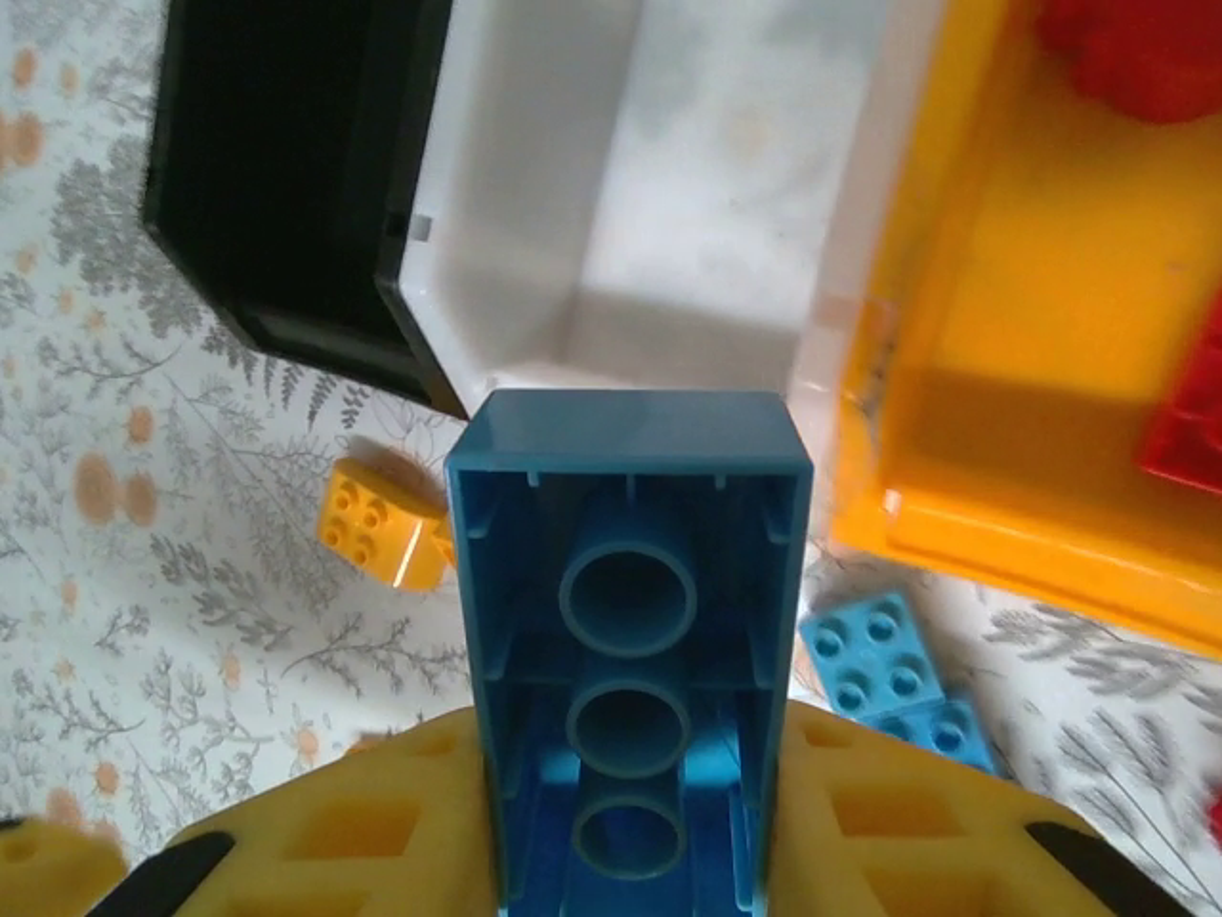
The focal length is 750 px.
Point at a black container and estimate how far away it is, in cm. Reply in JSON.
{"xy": [294, 104], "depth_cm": 28.7}
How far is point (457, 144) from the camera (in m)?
0.196
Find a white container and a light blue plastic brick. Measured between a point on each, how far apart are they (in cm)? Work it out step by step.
White container: pixel (634, 157), depth ≈ 25.3 cm
Light blue plastic brick: pixel (867, 650), depth ≈ 21.2 cm
Difference in the image plane ≈ 17.0 cm
Depth difference = 25.3 - 21.2 = 4.1 cm
Straight-line distance = sqrt(difference in the image plane^2 + depth difference^2) = sqrt(17.0^2 + 4.1^2) = 17.5 cm
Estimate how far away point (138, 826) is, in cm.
40.5
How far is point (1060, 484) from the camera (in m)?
0.202
